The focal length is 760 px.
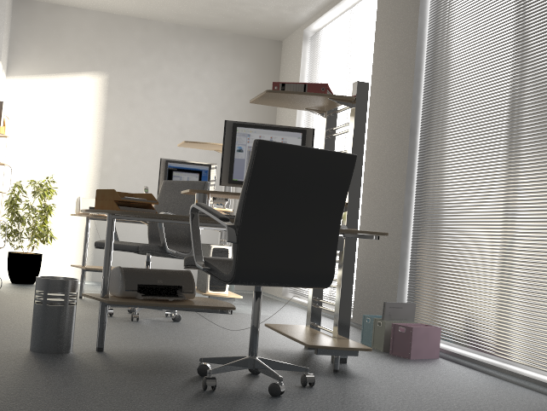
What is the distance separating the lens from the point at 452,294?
4.79m

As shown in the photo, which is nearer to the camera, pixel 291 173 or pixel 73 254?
pixel 291 173

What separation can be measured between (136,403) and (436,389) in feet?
4.94

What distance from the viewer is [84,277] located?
6.62m

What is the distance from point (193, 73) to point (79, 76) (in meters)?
1.26

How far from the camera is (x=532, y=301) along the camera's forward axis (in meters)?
3.99

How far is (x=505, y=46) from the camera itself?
176 inches

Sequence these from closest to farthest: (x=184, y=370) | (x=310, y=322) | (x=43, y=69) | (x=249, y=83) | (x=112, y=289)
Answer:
(x=184, y=370), (x=112, y=289), (x=310, y=322), (x=43, y=69), (x=249, y=83)

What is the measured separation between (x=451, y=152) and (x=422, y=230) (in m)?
0.62

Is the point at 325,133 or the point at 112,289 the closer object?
the point at 112,289

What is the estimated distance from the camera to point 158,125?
8.55m

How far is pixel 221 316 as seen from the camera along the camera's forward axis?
19.8 feet

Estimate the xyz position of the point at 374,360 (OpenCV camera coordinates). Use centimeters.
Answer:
(59, 90, 435)

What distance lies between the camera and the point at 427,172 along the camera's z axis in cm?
529

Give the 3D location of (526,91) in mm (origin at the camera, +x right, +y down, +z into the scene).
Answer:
(1421, -637, 4218)

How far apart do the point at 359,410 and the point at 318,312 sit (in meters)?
1.63

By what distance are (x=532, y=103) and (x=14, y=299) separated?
4230 millimetres

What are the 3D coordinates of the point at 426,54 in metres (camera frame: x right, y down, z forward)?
(1.11, -1.09, 5.51)

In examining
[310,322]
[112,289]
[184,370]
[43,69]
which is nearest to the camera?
[184,370]

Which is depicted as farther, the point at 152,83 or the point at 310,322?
the point at 152,83

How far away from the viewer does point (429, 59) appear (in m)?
5.42

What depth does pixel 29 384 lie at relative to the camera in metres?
3.00

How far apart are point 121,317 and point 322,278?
2596mm
